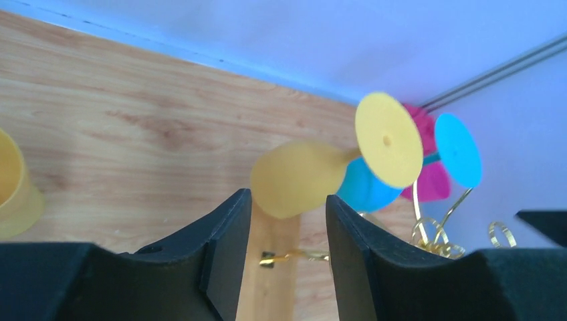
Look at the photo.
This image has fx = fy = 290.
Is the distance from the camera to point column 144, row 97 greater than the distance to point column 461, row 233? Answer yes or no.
no
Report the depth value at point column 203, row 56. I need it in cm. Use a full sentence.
Point column 203, row 56 has a depth from the camera of 56.4 centimetres.
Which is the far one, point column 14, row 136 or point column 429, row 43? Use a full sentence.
Comparing point column 429, row 43 and point column 14, row 136, the more distant object is point column 429, row 43.
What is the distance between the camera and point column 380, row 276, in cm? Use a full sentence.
The camera sees point column 380, row 276 at a depth of 6.1 centimetres.
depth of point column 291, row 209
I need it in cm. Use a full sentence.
The scene depth at point column 291, row 209 is 30.3 centimetres.
